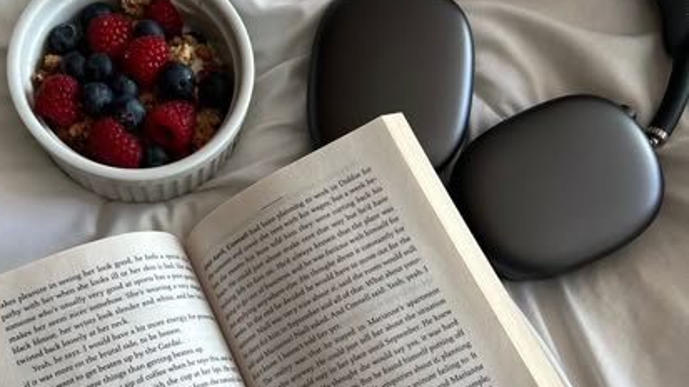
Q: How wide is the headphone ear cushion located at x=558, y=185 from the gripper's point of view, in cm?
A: 8.3 centimeters
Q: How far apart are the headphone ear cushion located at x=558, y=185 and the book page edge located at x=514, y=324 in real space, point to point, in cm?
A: 6.7 centimeters
